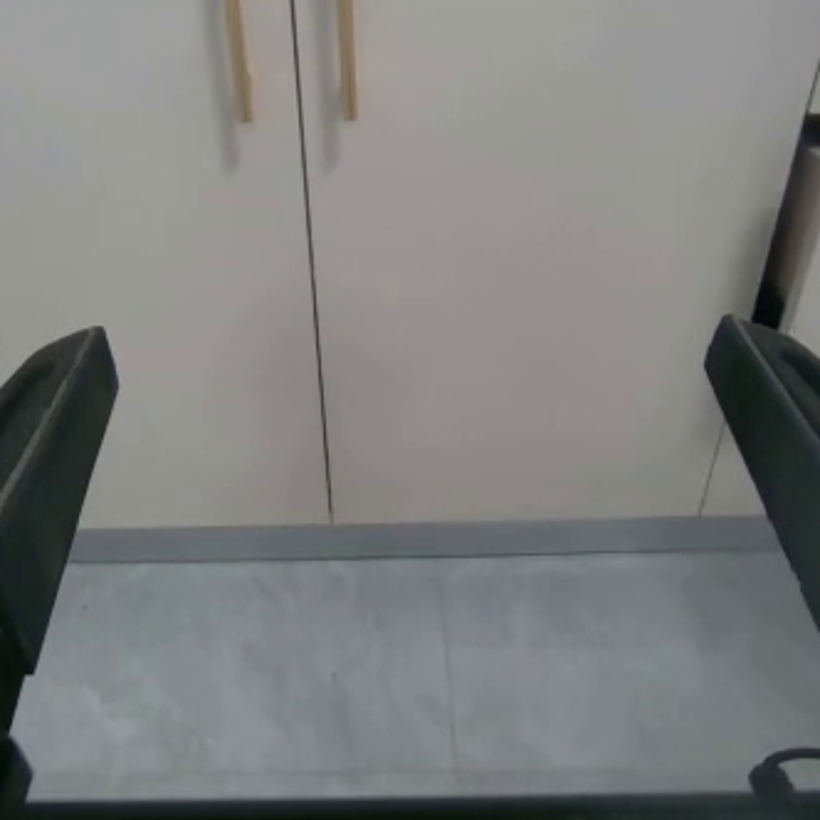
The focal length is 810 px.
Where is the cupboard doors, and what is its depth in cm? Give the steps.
Position in the image: (559, 179)
Endpoints: (312, 225), (769, 225)
Apparent size = 769 - 312 = 457 px
Real size ~ 39.7 cm
Distance = focal length * real size / apparent size = 810 * 39.7 / 457 = 70.4 cm
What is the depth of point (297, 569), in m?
0.985
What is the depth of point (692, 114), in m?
0.632
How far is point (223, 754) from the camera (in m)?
0.809
